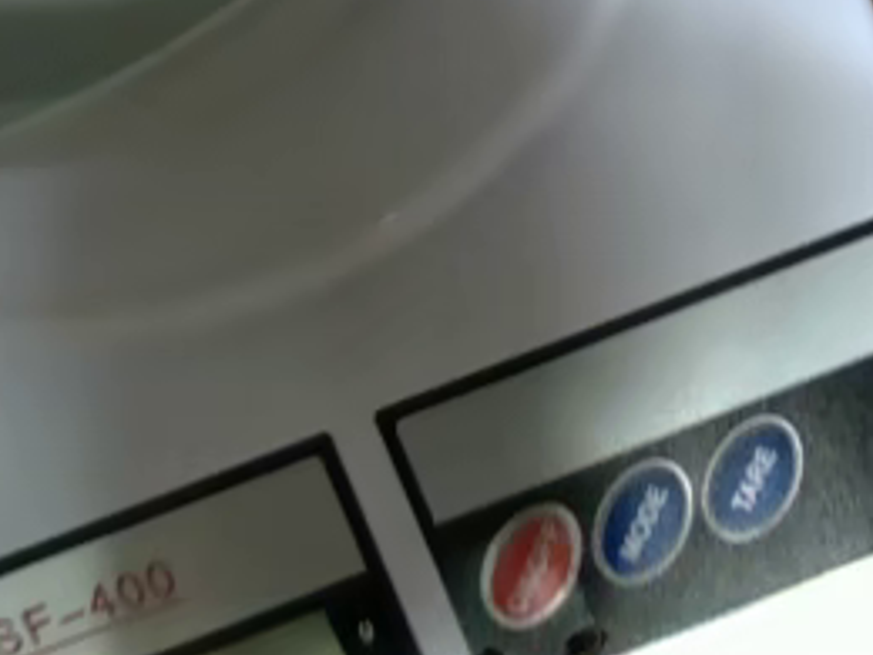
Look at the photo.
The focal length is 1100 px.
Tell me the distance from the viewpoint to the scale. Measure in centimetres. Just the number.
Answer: 12.6
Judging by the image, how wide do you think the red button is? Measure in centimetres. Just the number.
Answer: 1.1
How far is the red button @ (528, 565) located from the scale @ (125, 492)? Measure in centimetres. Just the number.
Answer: 4.8
